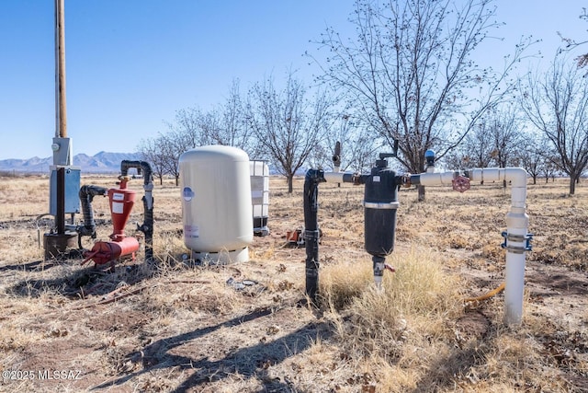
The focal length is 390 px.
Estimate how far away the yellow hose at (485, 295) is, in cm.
348.2
